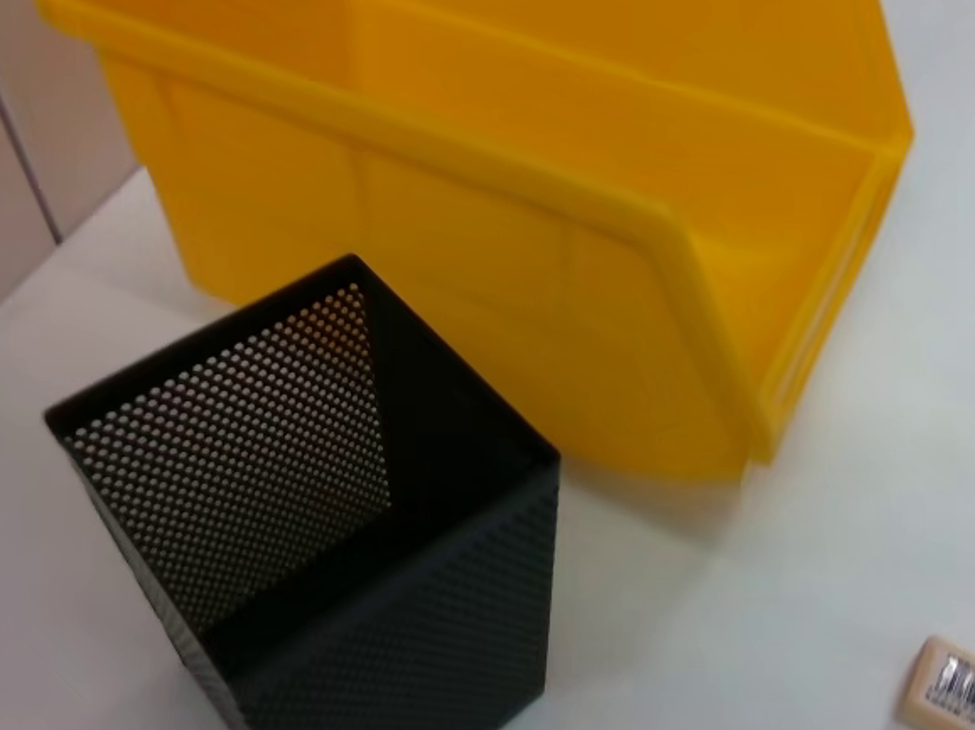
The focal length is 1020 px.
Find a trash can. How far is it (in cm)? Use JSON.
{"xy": [490, 193], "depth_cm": 24.8}
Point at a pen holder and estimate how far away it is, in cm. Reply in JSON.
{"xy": [321, 530], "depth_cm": 28.4}
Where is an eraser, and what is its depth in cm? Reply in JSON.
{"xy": [970, 702], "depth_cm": 26.4}
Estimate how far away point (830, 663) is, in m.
0.28
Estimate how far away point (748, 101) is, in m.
0.34
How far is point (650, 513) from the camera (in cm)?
31.3
